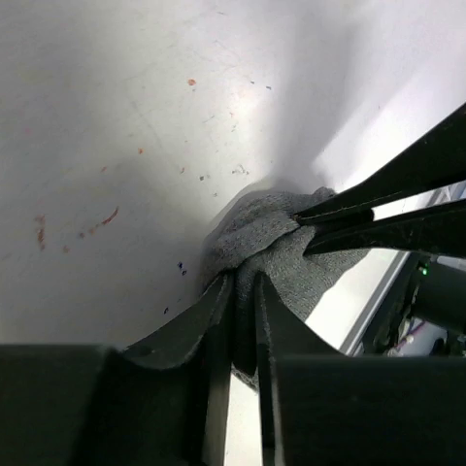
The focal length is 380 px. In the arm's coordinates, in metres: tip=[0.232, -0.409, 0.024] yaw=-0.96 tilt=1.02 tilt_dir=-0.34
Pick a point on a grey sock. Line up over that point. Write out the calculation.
Grey sock: at (260, 240)
Spot straight below the gripper: (222, 271)
Offset right in the image ≈ 0.004 m
Offset up in the image ≈ 0.017 m
Image right, in the arm's axes = (cos(yaw), sin(yaw)) = (cos(-0.96), sin(-0.96)) = (0.574, -0.819)
Image up, in the arm's axes = (-sin(yaw), cos(yaw)) = (0.819, 0.574)
Move = offset right × image right + offset up × image up = 0.004 × (0.574, -0.819) + 0.017 × (0.819, 0.574) = (0.016, 0.006) m
Goal = tip + move = (0.232, -0.409) + (0.016, 0.006) = (0.248, -0.403) m
Distance to move = √(0.016² + 0.006²) = 0.017 m
Lined up before the move (within 0.02 m)? 0.017 < 0.02, so yes
